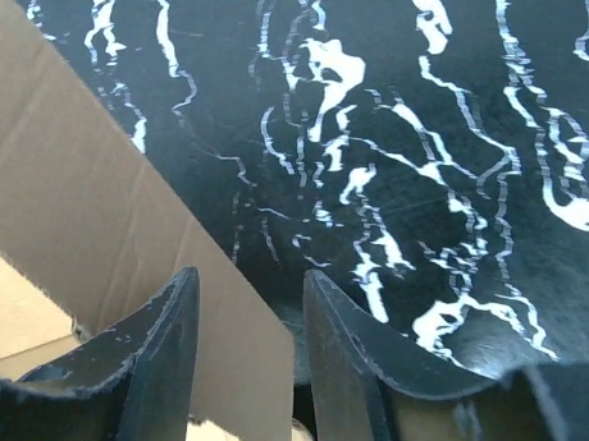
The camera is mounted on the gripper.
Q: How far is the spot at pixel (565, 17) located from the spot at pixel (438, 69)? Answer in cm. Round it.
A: 6cm.
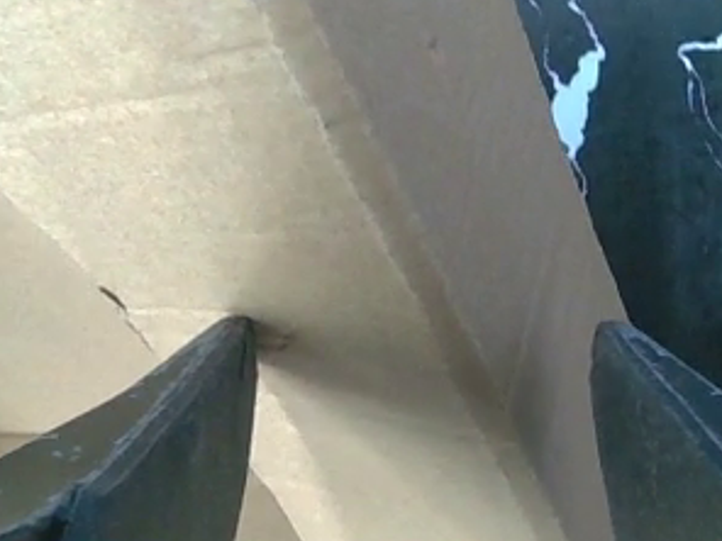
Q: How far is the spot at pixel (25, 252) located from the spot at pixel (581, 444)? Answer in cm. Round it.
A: 15cm.
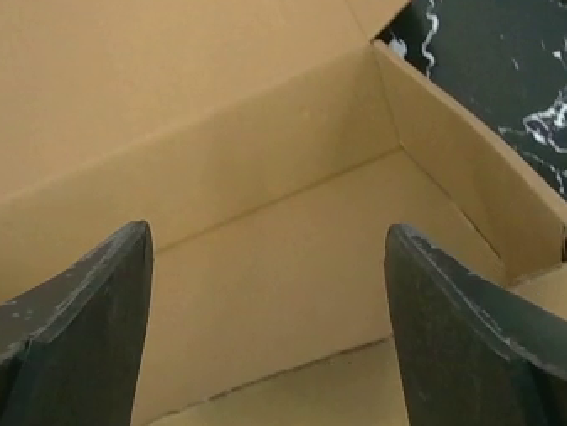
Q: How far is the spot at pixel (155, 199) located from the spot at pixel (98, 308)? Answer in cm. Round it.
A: 24cm.
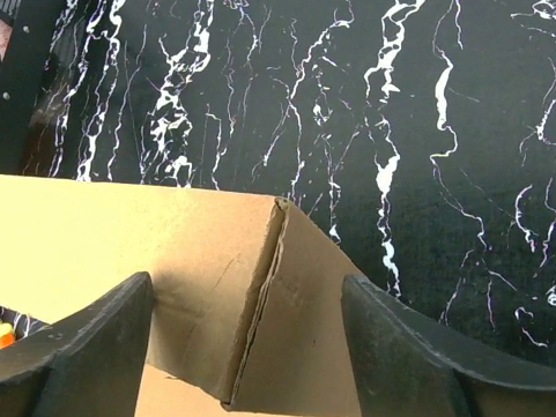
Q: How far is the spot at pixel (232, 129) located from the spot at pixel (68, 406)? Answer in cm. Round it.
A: 34cm.
